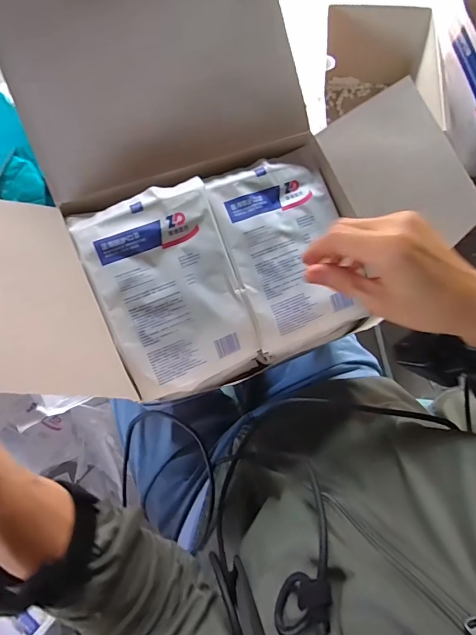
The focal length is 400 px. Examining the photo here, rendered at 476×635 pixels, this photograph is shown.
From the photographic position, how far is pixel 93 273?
1.157ft

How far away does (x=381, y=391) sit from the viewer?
45.8 cm

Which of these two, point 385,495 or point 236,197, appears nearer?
point 385,495

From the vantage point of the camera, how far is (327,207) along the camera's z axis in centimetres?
40.7

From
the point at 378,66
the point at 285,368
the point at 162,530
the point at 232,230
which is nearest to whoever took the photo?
the point at 232,230

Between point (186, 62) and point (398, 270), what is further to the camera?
point (186, 62)

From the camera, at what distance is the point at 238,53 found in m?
0.37

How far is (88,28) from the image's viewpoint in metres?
0.34

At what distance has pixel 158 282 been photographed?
366 mm

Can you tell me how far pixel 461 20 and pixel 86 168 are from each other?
27.27 inches

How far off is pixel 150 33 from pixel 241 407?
46.5 cm

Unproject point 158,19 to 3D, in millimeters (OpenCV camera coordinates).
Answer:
(-70, -263, 352)

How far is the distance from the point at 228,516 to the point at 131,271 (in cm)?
26.1

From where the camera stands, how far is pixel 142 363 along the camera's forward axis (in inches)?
14.42

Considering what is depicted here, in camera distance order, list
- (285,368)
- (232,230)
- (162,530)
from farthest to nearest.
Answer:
(285,368) → (162,530) → (232,230)

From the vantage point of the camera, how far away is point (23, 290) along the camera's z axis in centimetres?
29.4

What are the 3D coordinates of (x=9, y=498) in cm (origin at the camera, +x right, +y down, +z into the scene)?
(-11.9, 9.4, 20.8)

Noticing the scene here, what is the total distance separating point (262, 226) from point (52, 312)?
20.4 centimetres

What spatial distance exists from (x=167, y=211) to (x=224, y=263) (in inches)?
2.80

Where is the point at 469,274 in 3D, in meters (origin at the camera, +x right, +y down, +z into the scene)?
(0.153, -0.028, 0.264)

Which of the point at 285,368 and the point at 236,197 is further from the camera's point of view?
the point at 285,368

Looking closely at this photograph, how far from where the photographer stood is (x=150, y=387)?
371 mm

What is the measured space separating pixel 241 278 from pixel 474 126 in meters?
0.59
